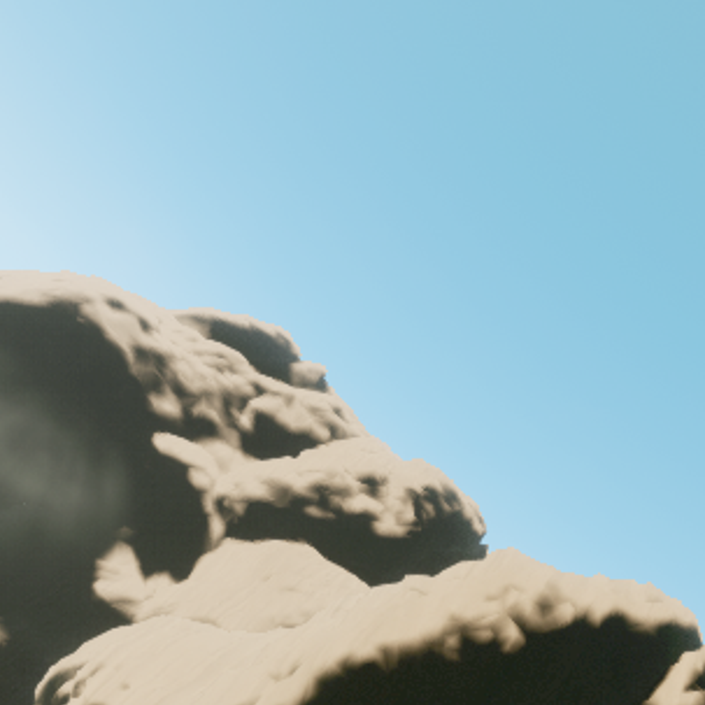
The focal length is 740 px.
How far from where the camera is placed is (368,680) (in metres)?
27.1

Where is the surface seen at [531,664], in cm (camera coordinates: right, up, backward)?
(686, -1159, -2744)

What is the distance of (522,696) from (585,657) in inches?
112

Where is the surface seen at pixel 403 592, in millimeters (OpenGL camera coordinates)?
(2356, -9825, -30783)

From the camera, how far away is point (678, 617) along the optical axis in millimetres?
29191

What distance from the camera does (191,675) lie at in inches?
1772

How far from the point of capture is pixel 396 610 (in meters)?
29.4

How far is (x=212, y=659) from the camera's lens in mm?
46231

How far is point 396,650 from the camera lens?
27527 millimetres

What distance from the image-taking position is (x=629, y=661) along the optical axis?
27770mm

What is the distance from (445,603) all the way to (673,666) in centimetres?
887

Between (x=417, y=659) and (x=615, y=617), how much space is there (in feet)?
25.4

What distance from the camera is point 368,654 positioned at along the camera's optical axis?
89.8 feet

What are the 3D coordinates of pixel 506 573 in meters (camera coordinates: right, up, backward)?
(6.35, -8.84, -29.50)

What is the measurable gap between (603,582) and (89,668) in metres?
32.2

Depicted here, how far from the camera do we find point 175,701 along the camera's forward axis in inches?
1660
